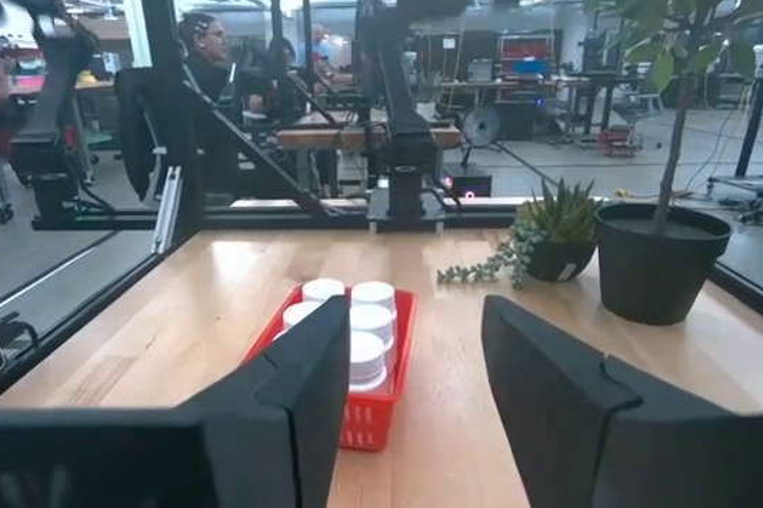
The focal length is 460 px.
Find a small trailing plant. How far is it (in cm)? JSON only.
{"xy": [553, 220], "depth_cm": 53.5}
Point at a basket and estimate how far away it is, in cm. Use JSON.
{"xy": [369, 407], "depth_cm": 27.9}
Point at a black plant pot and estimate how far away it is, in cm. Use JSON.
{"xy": [655, 266], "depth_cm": 43.9}
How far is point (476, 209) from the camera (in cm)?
79.9
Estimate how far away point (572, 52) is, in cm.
407.7
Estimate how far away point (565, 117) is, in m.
4.260
